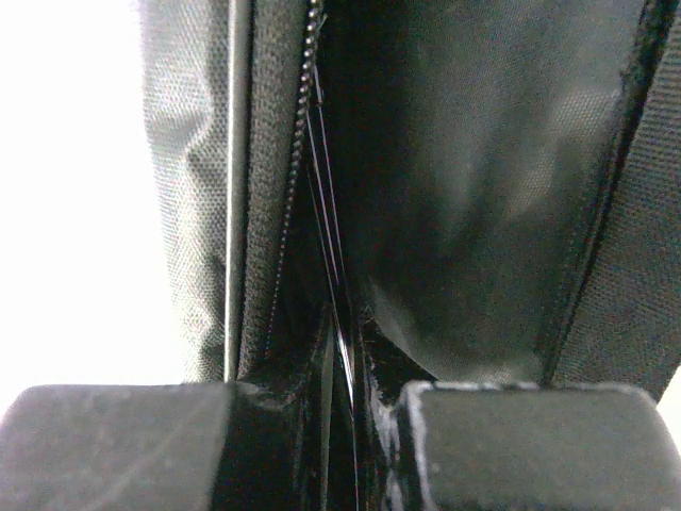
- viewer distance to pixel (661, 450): 3.0 centimeters
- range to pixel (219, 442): 3.4 centimeters
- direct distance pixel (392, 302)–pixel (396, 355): 4.9 centimeters
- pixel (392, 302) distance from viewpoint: 14.2 centimeters
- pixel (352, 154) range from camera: 12.6 centimeters
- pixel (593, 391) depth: 3.3 centimeters
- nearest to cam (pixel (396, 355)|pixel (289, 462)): Pixel (289, 462)
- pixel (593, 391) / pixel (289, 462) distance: 3.9 centimeters
